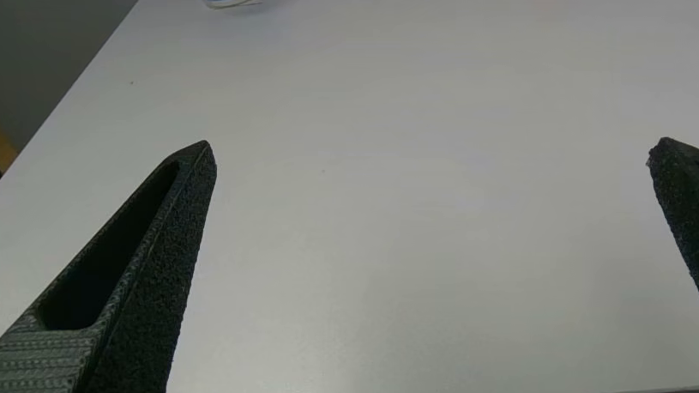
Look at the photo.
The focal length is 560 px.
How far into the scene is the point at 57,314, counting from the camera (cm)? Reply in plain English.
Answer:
Measured from the camera, the point at 57,314 is 8.2 centimetres away.
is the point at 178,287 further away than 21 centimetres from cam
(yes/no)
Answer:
No
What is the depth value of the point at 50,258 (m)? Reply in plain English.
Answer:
In this image, the depth of the point at 50,258 is roughly 0.325 metres.
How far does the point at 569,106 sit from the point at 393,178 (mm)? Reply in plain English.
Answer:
distance from the point at 393,178 to the point at 569,106 is roughly 121 millimetres
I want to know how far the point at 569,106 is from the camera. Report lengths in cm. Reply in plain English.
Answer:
The point at 569,106 is at a depth of 33.1 centimetres.
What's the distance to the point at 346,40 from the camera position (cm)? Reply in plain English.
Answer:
The point at 346,40 is at a depth of 44.6 centimetres.
